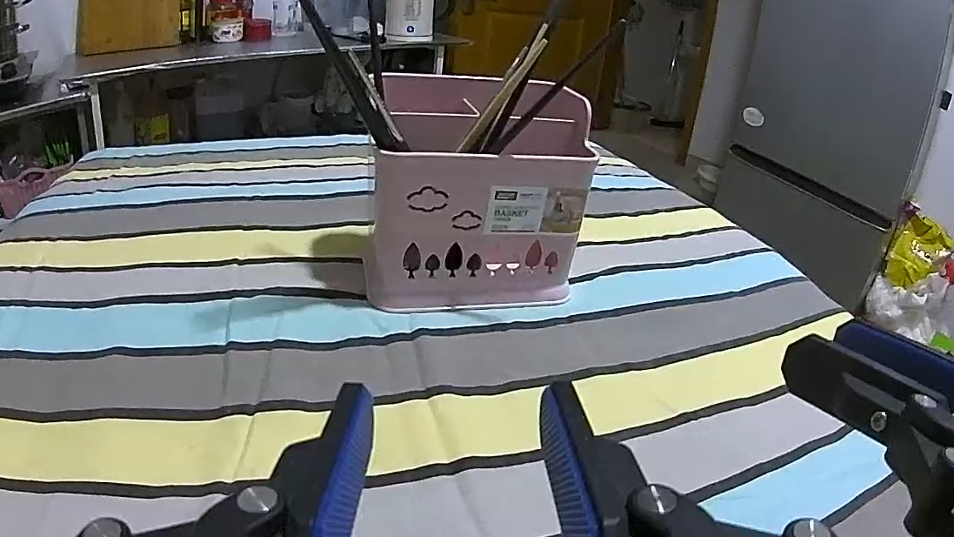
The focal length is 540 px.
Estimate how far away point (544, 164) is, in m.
0.322
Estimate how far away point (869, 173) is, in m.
0.937
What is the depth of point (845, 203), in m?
1.004
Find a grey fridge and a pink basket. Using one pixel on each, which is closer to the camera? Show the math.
Grey fridge: pixel (844, 94), depth ≈ 93.8 cm
Pink basket: pixel (468, 231), depth ≈ 33.8 cm
Comparison: 33.8 < 93.8
Answer: pink basket
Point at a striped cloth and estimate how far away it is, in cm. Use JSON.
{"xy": [173, 318], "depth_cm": 31.1}
